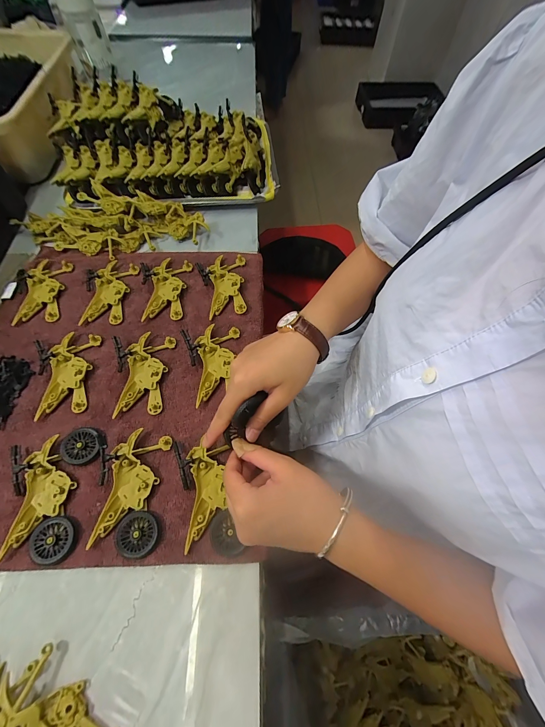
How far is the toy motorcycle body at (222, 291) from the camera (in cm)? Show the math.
Edges: (219, 255), (219, 315)
Real size: about 8.3 cm
Size in the image = 315 - 255 = 60 px
Focal length: about 290 px
Depth = focal length * real size / size in the image = 290 * 8.3 / 60 = 40.1 cm
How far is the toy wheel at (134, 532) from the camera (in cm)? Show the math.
Edges: (137, 510), (137, 559)
Real size: about 4.5 cm
Size in the image = 559 - 510 = 49 px
Depth = focal length * real size / size in the image = 290 * 4.5 / 49 = 26.6 cm
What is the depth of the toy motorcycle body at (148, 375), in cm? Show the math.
Edges: (174, 338), (112, 418)
Real size: about 11.8 cm
Size in the image = sqrt((174 - 112)^2 + (418 - 338)^2) = 101 px
Depth = focal length * real size / size in the image = 290 * 11.8 / 101 = 33.9 cm
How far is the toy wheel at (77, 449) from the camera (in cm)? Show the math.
Edges: (59, 447), (101, 447)
Real size: about 4.3 cm
Size in the image = 101 - 59 = 42 px
Depth = focal length * real size / size in the image = 290 * 4.3 / 42 = 29.7 cm
